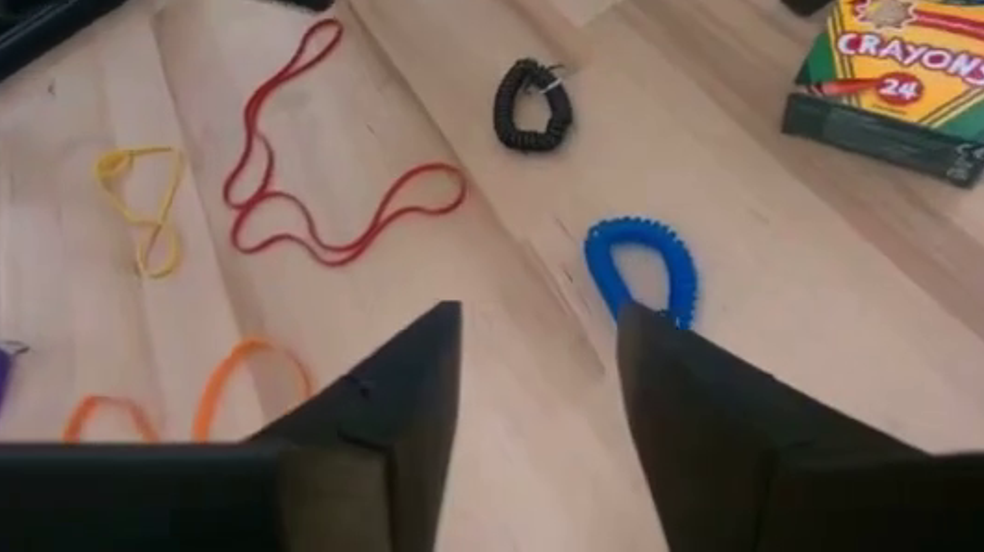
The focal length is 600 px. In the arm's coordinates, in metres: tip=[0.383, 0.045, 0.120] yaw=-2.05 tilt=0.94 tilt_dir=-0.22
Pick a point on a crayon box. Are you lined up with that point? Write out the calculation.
Crayon box: at (923, 52)
Where the gripper would land, going straight down: (639, 449)
Offset right in the picture ≈ 0.127 m
Offset up in the picture ≈ 0.133 m
Picture right, in the arm's axes = (cos(yaw), sin(yaw)) = (cos(-2.05), sin(-2.05)) = (-0.461, -0.887)
Picture up, in the arm's axes = (-sin(yaw), cos(yaw)) = (0.887, -0.461)
Move = offset right × picture right + offset up × picture up = 0.127 × (-0.461, -0.887) + 0.133 × (0.887, -0.461) = (0.059, -0.174) m
Goal = tip + move = (0.383, 0.045) + (0.059, -0.174) = (0.442, -0.129) m
Length of the move = √(0.059² + (-0.174)²) = 0.184 m
Lined up (within 0.02 m)? 0.184 ≥ 0.02, so no
